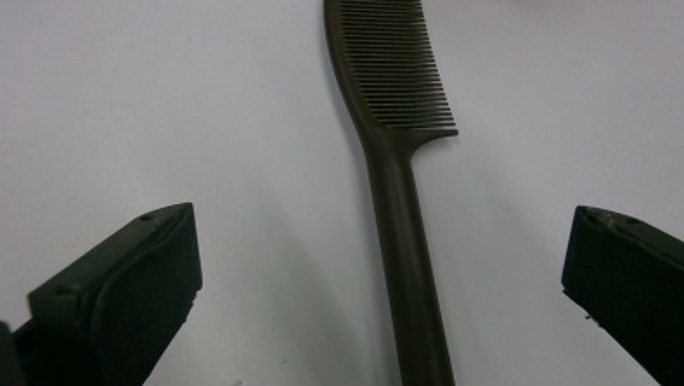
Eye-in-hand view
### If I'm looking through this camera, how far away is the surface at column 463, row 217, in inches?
Depth: 6.6 in.

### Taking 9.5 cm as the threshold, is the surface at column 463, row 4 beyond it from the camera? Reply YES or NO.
YES

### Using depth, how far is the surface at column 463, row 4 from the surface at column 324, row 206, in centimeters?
~13.2 cm

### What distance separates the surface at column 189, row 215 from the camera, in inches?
That's 3.2 in.

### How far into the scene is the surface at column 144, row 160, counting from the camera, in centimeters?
I'd estimate 15.6 cm.

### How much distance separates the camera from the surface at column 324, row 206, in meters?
Somewhere near 0.160 m.

